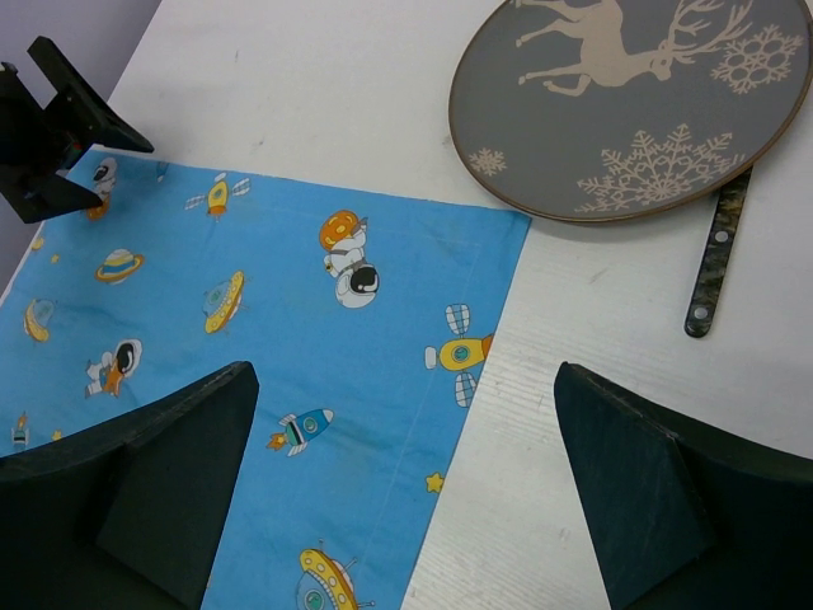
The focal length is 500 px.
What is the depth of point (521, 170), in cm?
32.8
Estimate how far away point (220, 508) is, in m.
0.122
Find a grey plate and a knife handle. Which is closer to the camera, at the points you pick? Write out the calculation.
Grey plate: pixel (593, 117), depth ≈ 32.6 cm
Knife handle: pixel (732, 193), depth ≈ 27.9 cm
Depths: 27.9 < 32.6
Answer: knife handle
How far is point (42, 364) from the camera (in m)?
0.486
